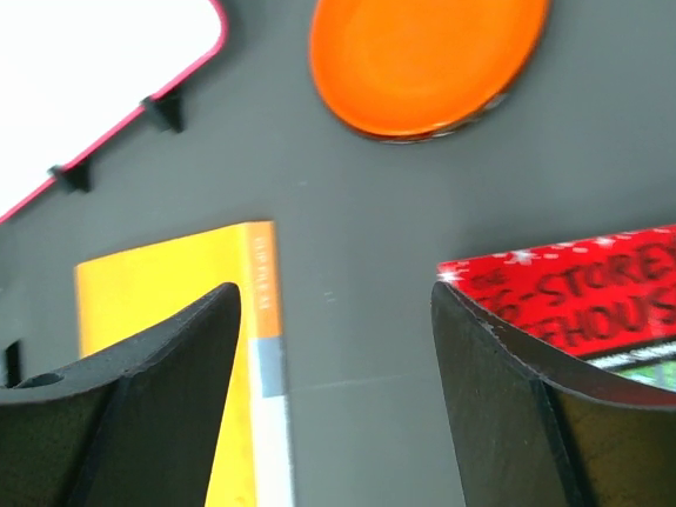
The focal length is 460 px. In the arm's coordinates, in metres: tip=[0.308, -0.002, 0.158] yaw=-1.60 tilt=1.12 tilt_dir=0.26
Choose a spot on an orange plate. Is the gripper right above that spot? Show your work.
Orange plate: pixel (426, 27)
Spot straight below the gripper: (460, 299)
Error right in the picture: about -0.010 m
Error up in the picture: about 0.169 m
Picture right, in the arm's axes = (cos(yaw), sin(yaw)) = (cos(-1.60), sin(-1.60)) = (-0.029, -1.000)
Picture up, in the arm's axes = (-sin(yaw), cos(yaw)) = (1.000, -0.029)
Move = error right * picture right + error up * picture up = -0.010 * (-0.029, -1.000) + 0.169 * (1.000, -0.029) = (0.169, 0.005) m
New position = tip + move = (0.308, -0.002) + (0.169, 0.005) = (0.477, 0.003) m
Length of the move = sqrt(0.169^2 + 0.005^2) = 0.169 m
Lined up (within 0.02 m)? 0.169 >= 0.02, so no
